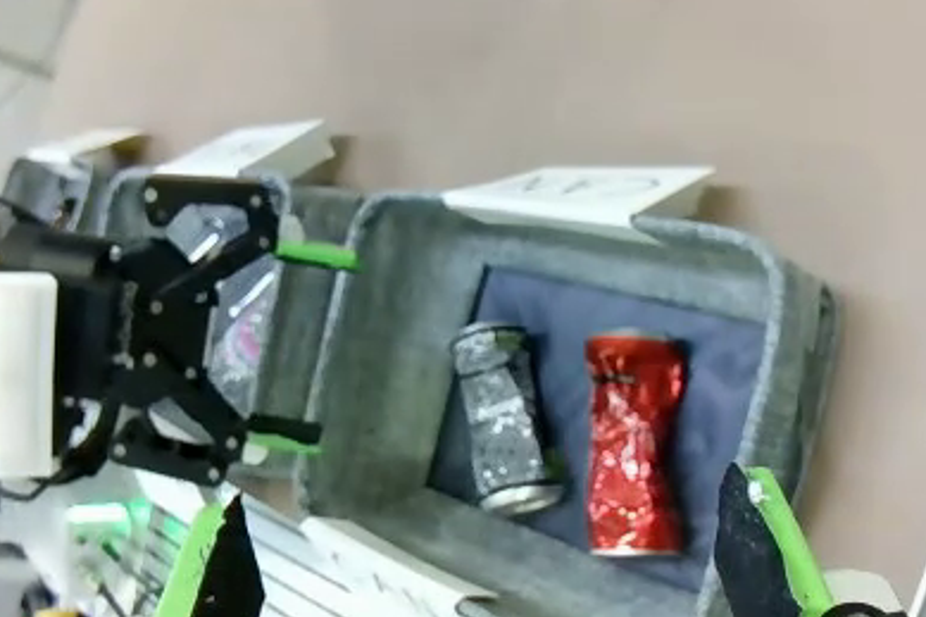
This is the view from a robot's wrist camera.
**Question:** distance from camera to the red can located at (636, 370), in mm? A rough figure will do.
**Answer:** Around 483 millimeters.

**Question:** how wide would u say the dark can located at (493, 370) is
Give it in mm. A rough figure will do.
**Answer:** Maybe 44 millimeters.

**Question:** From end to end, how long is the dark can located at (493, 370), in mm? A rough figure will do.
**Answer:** About 123 millimeters, I think.

